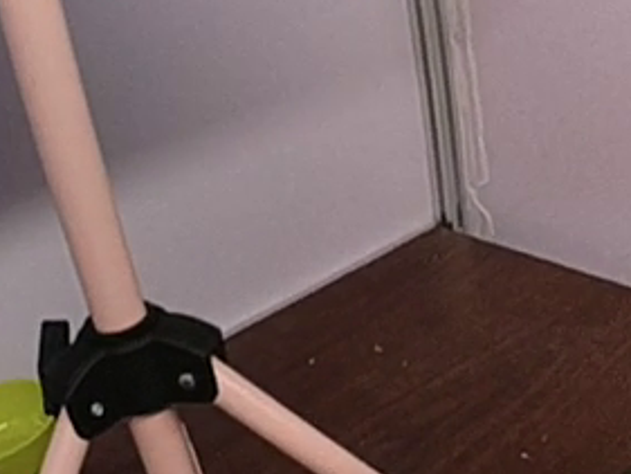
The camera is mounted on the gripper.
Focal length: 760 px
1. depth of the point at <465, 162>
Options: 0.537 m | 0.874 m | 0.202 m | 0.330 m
0.874 m
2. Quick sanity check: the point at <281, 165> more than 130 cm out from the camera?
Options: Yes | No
No
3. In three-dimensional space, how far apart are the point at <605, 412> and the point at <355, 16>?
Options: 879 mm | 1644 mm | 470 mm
470 mm
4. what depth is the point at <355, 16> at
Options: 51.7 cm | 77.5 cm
77.5 cm
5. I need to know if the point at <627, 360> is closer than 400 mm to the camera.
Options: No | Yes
No
